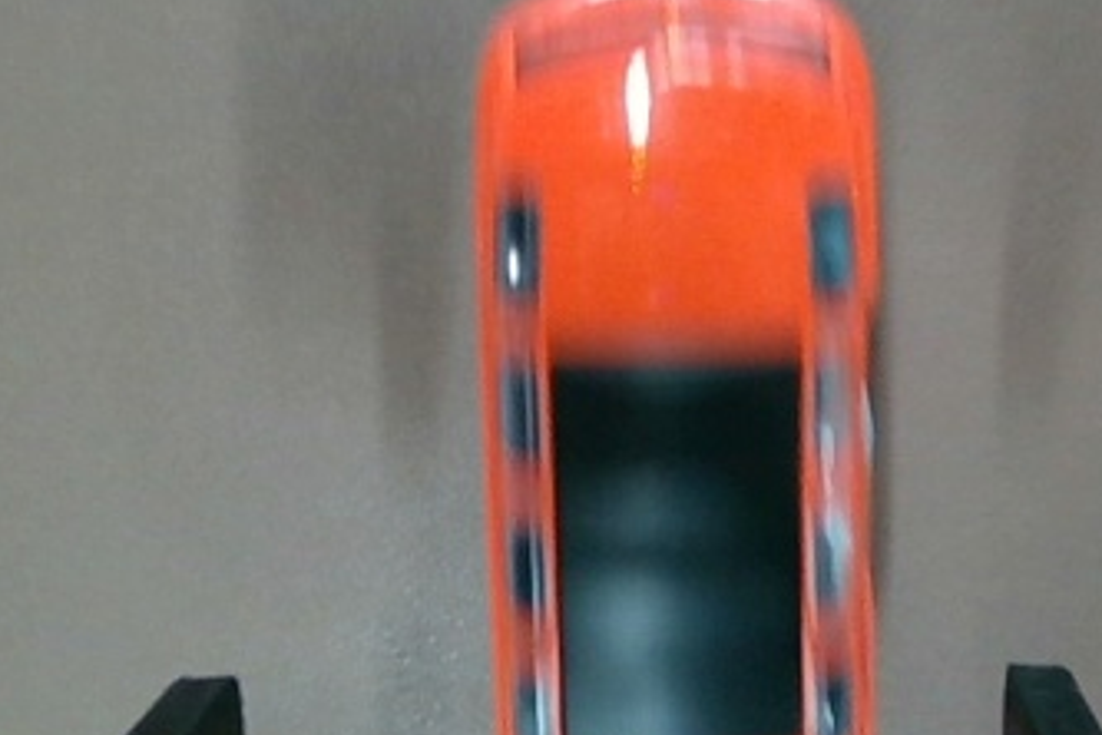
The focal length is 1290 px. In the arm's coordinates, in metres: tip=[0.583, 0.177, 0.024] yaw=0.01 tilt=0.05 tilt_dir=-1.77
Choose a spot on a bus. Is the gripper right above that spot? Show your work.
Bus: pixel (686, 501)
Spot straight below the gripper: (631, 698)
Offset right in the image: about 0.008 m
Offset up in the image: about 0.030 m
Image right, in the arm's axes = (cos(yaw), sin(yaw)) = (cos(0.01), sin(0.01)) = (1.000, 0.010)
Image up, in the arm's axes = (-sin(yaw), cos(yaw)) = (-0.010, 1.000)
Move = offset right * image right + offset up * image up = 0.008 * (1.000, 0.010) + 0.030 * (-0.010, 1.000) = (0.008, 0.030) m
Target = tip + move = (0.583, 0.177) + (0.008, 0.030) = (0.591, 0.207) m
Length of the move = sqrt(0.008^2 + 0.030^2) = 0.031 m
Lined up (within 0.02 m)? 0.031 >= 0.02, so no
